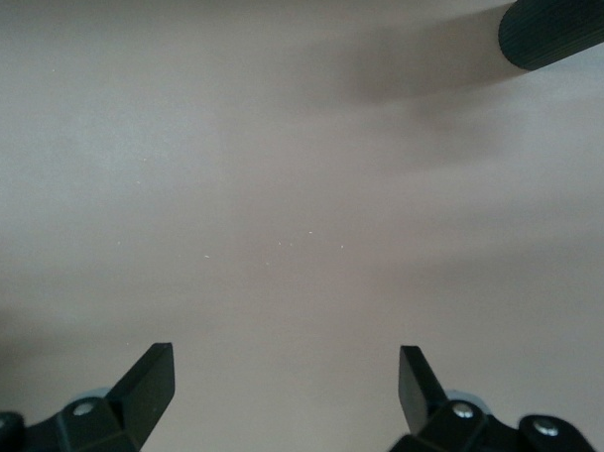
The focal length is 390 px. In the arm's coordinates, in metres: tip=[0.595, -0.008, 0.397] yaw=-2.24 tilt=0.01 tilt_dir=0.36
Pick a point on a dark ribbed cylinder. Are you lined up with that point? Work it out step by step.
Dark ribbed cylinder: at (567, 15)
Going straight down, the gripper lands at: (308, 226)
Gap right in the image ≈ 0.266 m
Gap up in the image ≈ 0.232 m
Image right, in the arm's axes = (cos(yaw), sin(yaw)) = (cos(-2.24), sin(-2.24)) = (-0.620, -0.784)
Image up, in the arm's axes = (-sin(yaw), cos(yaw)) = (0.784, -0.620)
Move = gap right × image right + gap up × image up = 0.266 × (-0.620, -0.784) + 0.232 × (0.784, -0.620) = (0.017, -0.352) m
Target = tip + move = (0.595, -0.008) + (0.017, -0.352) = (0.612, -0.360) m
Distance to move = √(0.017² + (-0.352)²) = 0.352 m
Lined up (within 0.02 m)? 0.352 ≥ 0.02, so no
